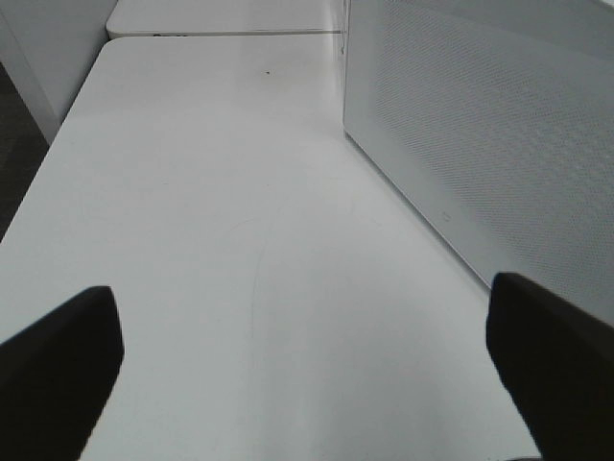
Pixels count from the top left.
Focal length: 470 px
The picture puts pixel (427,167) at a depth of 0.428 meters.
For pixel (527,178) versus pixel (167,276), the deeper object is pixel (167,276).
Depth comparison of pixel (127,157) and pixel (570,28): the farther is pixel (127,157).
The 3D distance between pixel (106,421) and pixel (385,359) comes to 0.212 meters.
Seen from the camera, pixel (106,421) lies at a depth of 0.348 meters.
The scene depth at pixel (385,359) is 0.374 meters.
